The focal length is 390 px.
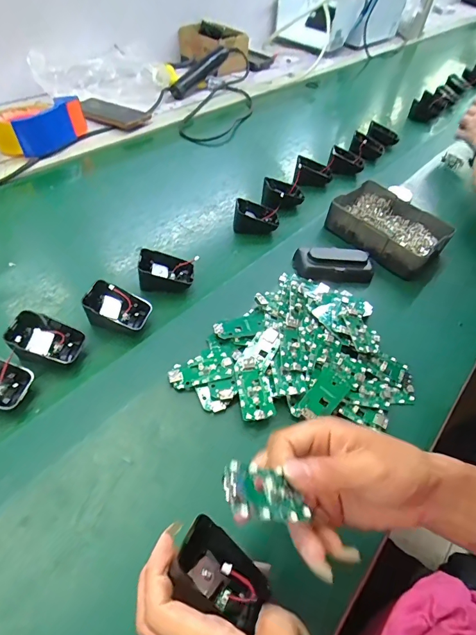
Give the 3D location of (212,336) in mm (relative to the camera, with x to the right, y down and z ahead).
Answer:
(-29, 21, 434)

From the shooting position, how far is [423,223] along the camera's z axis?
0.605 m

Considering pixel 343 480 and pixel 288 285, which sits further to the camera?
pixel 288 285

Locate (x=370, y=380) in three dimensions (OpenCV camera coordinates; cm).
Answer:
(14.7, 6.9, 42.8)

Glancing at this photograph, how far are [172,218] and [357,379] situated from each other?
0.361 metres

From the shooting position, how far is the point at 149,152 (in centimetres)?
78.2

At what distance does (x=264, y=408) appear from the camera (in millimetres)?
378

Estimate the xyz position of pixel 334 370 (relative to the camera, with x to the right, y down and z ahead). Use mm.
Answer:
(103, 56, 411)

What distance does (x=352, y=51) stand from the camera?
139.9cm

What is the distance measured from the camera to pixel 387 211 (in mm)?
628

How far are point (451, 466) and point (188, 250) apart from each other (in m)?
0.401

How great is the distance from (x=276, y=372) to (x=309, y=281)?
0.167 m

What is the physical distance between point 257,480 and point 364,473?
71 mm

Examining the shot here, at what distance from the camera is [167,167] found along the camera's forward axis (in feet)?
2.510

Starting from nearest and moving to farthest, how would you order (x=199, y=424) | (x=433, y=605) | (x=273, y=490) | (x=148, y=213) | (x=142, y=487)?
(x=273, y=490)
(x=142, y=487)
(x=199, y=424)
(x=433, y=605)
(x=148, y=213)

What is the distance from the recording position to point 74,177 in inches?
28.91

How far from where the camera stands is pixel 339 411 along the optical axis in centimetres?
39.6

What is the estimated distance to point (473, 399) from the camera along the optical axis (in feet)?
2.555

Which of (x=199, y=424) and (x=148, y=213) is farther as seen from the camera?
(x=148, y=213)

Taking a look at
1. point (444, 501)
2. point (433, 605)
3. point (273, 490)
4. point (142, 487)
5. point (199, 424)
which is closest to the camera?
point (273, 490)

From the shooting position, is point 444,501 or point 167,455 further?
point 167,455

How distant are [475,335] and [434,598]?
1.070 feet

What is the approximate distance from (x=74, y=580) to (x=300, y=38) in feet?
5.426
